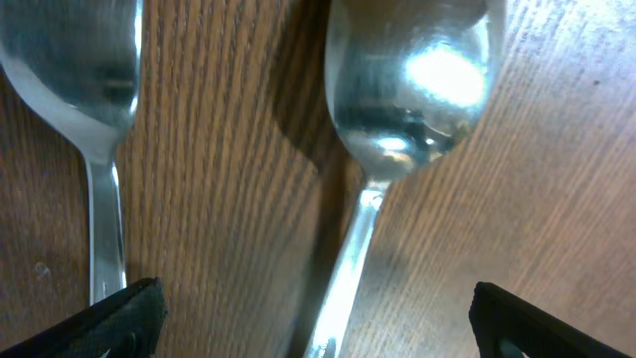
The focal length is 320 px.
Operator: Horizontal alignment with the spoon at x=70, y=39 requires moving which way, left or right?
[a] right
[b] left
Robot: [b] left
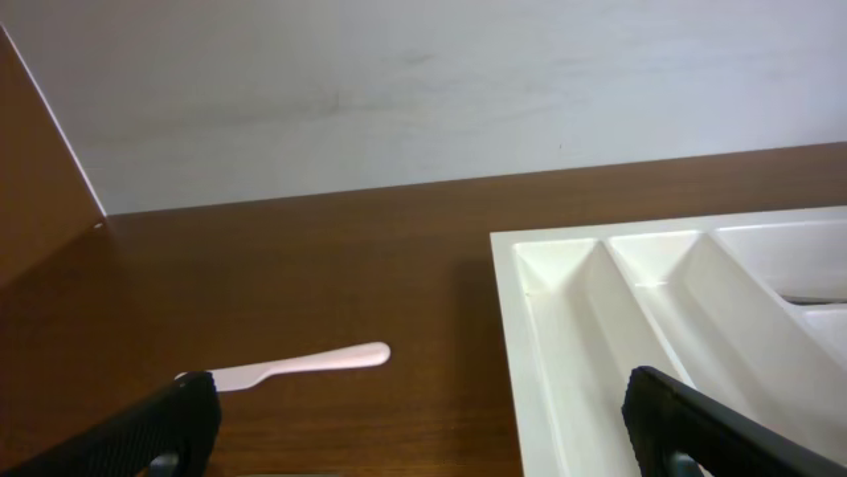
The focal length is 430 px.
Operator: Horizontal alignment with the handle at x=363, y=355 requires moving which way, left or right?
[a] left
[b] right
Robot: [a] left
